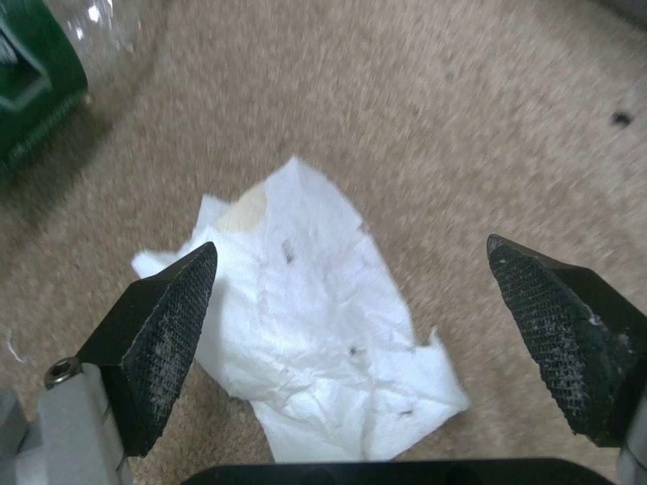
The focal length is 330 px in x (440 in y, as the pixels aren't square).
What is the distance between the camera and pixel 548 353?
0.093 metres

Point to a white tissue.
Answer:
(311,316)

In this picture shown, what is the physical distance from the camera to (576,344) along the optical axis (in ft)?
0.271

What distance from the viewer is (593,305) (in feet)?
0.263

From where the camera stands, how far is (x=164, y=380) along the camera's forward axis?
85mm

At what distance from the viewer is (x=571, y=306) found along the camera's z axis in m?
0.084

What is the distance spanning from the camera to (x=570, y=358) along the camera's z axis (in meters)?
0.085

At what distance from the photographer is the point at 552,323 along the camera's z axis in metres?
0.091

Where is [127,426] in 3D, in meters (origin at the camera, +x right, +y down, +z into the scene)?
(-0.046, 0.032, 0.075)

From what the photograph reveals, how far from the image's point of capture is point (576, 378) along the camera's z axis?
0.083 meters

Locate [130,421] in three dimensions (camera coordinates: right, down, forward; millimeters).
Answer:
(-45, 31, 75)
